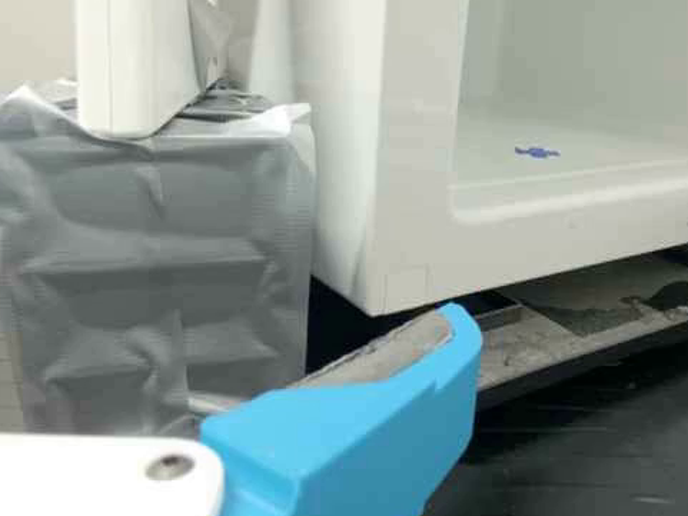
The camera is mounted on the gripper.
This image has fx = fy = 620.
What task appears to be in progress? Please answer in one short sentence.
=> The task is not certain, but the gripper appears to be working near the open white unit.
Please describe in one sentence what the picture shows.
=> The picture shows a blue gripper finger with a worn grey pad in front of an open white box-like unit that has a small blue mark inside, with a grey-wrapped block standing to the left.
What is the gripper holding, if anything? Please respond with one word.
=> Nothing
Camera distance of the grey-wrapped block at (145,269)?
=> 19.5 cm
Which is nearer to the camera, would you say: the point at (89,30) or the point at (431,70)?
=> The point at (89,30)
